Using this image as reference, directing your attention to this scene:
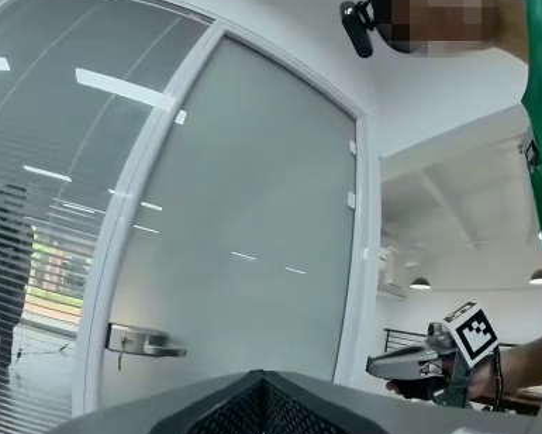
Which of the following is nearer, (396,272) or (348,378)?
(348,378)

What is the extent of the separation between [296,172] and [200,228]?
0.430 m

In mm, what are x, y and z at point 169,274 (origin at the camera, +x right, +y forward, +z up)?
(-278, 529, -147)

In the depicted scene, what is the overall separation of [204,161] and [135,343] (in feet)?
1.857

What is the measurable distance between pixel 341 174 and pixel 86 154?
94.7 centimetres

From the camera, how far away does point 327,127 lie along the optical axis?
3.292 feet

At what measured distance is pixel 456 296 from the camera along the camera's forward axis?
407.9 cm

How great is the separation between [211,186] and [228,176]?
0.223 feet

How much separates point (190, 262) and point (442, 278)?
20.102 feet

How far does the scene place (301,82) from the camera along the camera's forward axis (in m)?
0.992

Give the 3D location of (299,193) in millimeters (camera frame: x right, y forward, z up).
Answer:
(106, 817, 89)

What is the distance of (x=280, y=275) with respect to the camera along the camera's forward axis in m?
0.697

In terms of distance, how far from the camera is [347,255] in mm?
873

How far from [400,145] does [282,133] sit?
73.9cm

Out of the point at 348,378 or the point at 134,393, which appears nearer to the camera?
the point at 134,393

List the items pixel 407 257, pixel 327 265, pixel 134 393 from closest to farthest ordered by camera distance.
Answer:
pixel 134 393 < pixel 327 265 < pixel 407 257

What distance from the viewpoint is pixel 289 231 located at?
2.478ft

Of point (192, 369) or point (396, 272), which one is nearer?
point (192, 369)

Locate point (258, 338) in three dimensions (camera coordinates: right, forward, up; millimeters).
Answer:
(-39, 601, -387)

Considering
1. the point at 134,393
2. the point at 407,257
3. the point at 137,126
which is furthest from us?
the point at 407,257

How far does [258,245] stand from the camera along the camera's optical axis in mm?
683

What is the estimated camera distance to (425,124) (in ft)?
3.377

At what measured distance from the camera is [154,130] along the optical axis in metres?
0.578
